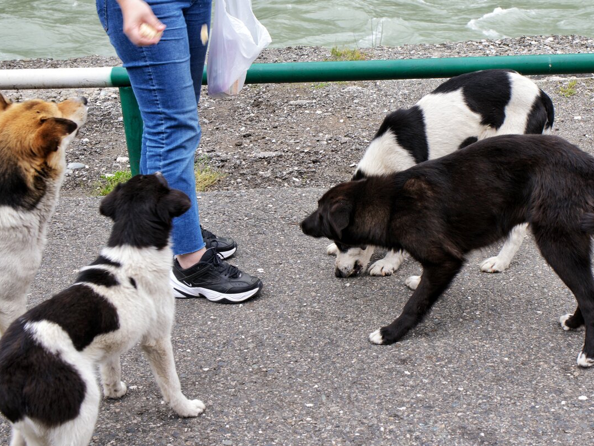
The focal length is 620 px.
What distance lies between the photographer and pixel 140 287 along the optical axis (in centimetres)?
281

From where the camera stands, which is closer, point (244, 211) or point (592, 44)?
point (244, 211)

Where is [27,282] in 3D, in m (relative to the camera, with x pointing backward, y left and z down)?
(-3.16, 1.36, 0.30)

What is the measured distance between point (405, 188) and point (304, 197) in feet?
5.58

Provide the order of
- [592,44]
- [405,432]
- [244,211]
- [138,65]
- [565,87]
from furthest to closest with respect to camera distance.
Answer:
[592,44]
[565,87]
[244,211]
[138,65]
[405,432]

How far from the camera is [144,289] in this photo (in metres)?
2.83

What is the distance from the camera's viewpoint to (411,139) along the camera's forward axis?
4.51 metres

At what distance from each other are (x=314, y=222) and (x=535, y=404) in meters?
1.67

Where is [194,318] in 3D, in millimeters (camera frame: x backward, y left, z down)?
(-3768, 616, 574)

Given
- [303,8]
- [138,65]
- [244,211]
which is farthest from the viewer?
[303,8]

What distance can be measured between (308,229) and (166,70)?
131 centimetres

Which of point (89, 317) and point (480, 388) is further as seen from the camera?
point (480, 388)

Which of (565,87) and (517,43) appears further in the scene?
(517,43)

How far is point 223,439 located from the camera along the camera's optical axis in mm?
2809

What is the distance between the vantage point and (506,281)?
405cm

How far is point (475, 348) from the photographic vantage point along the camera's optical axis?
3361 mm

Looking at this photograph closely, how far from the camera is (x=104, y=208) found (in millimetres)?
2989

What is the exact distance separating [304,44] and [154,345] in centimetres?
1026

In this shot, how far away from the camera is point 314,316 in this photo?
12.3ft

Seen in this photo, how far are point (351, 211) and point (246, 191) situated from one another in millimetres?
1894

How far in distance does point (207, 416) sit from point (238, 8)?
2.57 m

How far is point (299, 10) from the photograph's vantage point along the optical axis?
14.2m

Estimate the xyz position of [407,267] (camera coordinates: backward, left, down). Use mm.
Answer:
(-4420, -785, 318)
